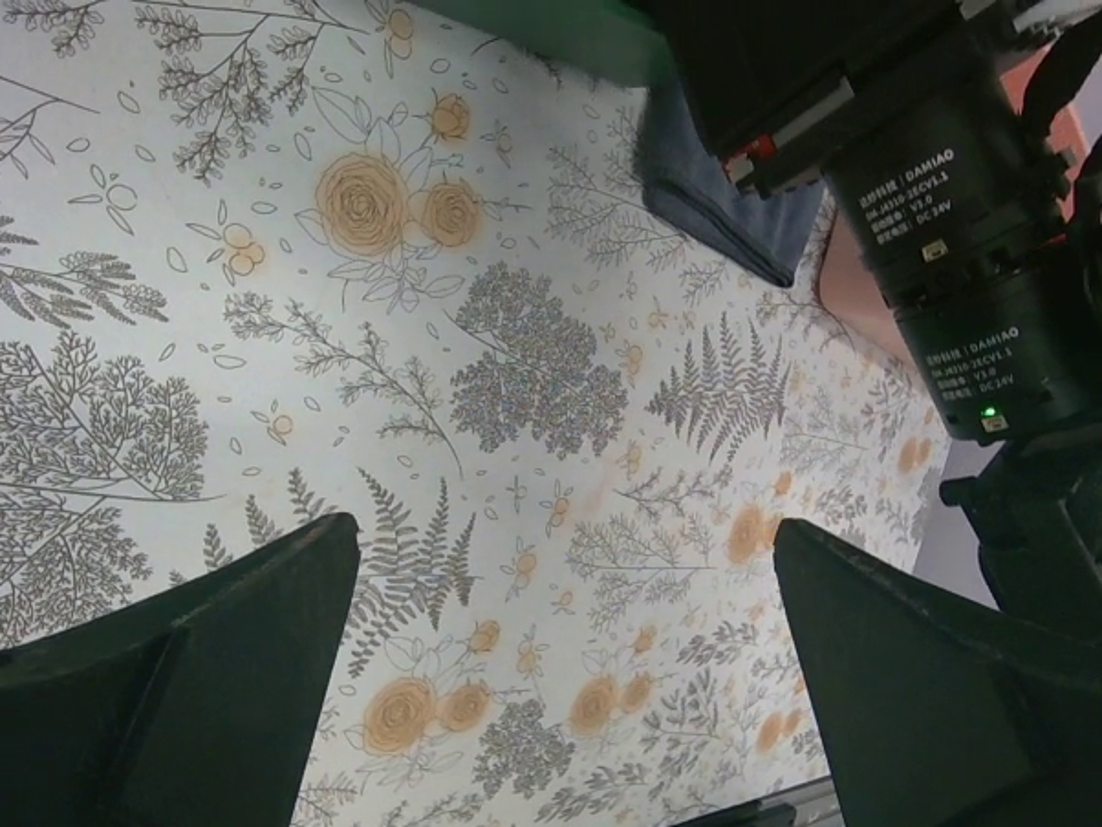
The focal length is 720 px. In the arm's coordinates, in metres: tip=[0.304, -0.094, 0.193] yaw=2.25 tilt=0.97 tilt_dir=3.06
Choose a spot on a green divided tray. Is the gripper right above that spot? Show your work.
Green divided tray: pixel (605, 37)
Spot straight below the gripper: (242, 413)
Offset right in the image ≈ 0.145 m
Offset up in the image ≈ 0.148 m
Image right, in the arm's axes = (cos(yaw), sin(yaw)) = (cos(2.25), sin(2.25)) = (-0.628, 0.778)
Image up, in the arm's axes = (-sin(yaw), cos(yaw)) = (-0.778, -0.628)
Move = offset right · image right + offset up · image up = 0.145 · (-0.628, 0.778) + 0.148 · (-0.778, -0.628) = (-0.206, 0.020) m
Goal = tip + move = (0.304, -0.094) + (-0.206, 0.020) = (0.098, -0.074) m
Distance to move = √((-0.206)² + 0.020²) = 0.207 m
Lined up (within 0.02 m)? 0.207 ≥ 0.02, so no
